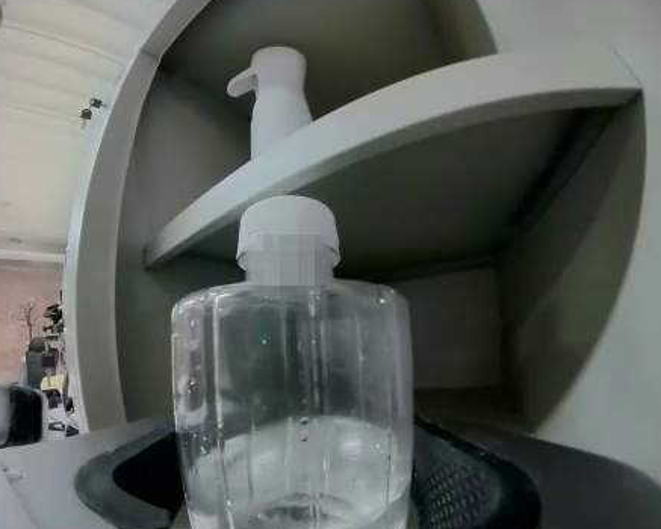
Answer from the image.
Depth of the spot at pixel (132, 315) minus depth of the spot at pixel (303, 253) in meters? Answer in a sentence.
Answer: Along the optical axis, the spot at pixel (132, 315) lies beyond the spot at pixel (303, 253) by 0.047 metres.
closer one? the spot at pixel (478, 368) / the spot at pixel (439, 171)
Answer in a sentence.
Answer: Between the spot at pixel (478, 368) and the spot at pixel (439, 171), the lens is nearest to the spot at pixel (439, 171).
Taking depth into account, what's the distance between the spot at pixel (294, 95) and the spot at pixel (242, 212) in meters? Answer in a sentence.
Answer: Between the spot at pixel (294, 95) and the spot at pixel (242, 212), the distance is 0.132 metres.
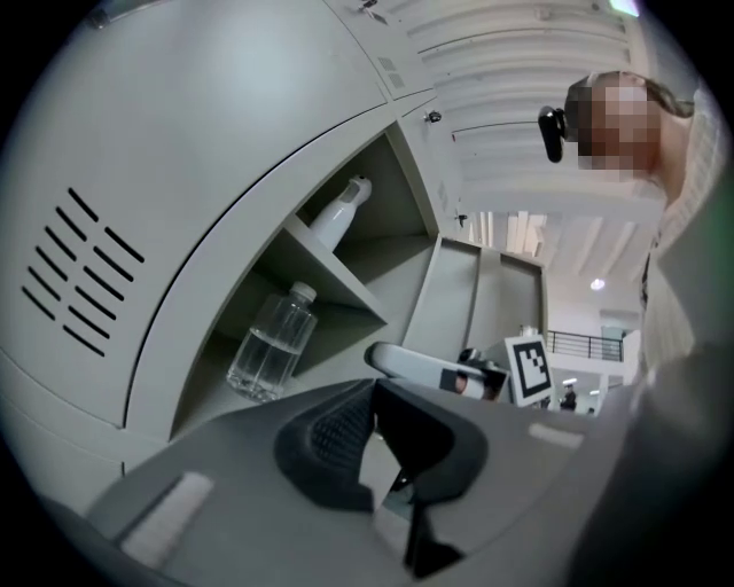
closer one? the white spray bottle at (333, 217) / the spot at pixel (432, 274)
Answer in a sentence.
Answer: Between the white spray bottle at (333, 217) and the spot at pixel (432, 274), the lens is nearest to the white spray bottle at (333, 217).
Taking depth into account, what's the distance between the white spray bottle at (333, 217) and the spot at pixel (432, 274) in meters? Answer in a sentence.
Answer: Between the white spray bottle at (333, 217) and the spot at pixel (432, 274), the distance is 0.220 metres.
